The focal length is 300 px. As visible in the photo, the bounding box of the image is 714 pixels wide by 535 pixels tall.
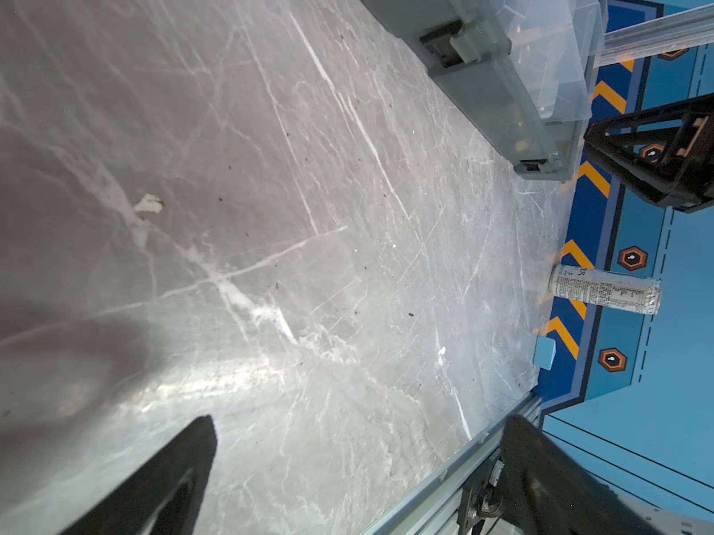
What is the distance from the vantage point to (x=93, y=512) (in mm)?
62

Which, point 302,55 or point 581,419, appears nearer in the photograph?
point 302,55

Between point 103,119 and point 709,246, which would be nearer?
point 103,119

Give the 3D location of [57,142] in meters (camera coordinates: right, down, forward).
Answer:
(-0.082, -0.032, 0.083)

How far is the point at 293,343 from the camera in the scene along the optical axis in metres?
0.15

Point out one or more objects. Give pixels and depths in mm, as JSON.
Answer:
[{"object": "silver drink can", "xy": [605, 292], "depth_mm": 496}]

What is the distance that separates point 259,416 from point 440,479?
0.885ft

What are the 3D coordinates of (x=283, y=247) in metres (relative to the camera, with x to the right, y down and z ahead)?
(-0.034, -0.009, 0.139)

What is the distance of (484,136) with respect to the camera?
0.864 ft

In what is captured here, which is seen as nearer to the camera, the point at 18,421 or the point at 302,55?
the point at 18,421

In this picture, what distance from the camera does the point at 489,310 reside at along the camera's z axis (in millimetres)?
349

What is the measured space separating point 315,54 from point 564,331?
0.75 metres

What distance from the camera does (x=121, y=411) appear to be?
10.4 centimetres

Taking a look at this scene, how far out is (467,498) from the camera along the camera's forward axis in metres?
0.38

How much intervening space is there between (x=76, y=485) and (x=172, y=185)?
97 millimetres

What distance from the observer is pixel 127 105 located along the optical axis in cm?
9.2

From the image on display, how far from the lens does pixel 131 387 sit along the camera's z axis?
0.11 m

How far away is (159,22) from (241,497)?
0.18m
